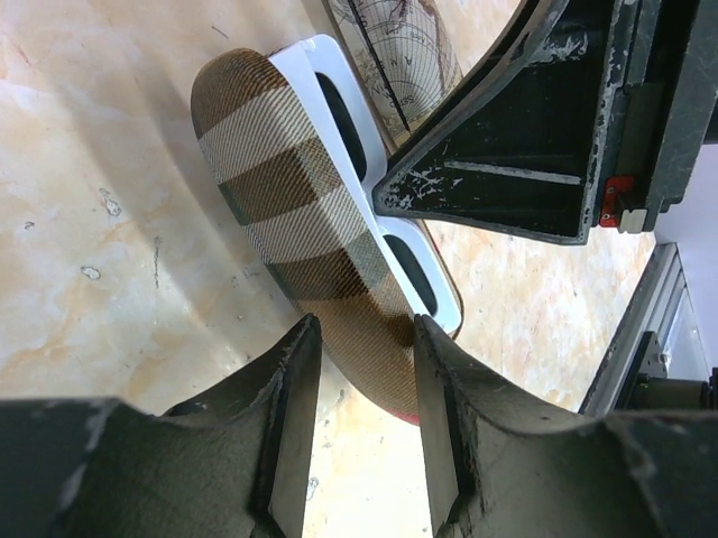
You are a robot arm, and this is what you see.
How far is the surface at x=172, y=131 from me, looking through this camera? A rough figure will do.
170mm
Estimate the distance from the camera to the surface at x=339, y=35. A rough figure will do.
234mm
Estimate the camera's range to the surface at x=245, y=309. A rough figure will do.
185mm
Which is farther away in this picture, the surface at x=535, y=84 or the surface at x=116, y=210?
The surface at x=116, y=210
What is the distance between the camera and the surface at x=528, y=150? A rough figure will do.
147mm
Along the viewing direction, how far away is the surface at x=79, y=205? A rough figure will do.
147mm
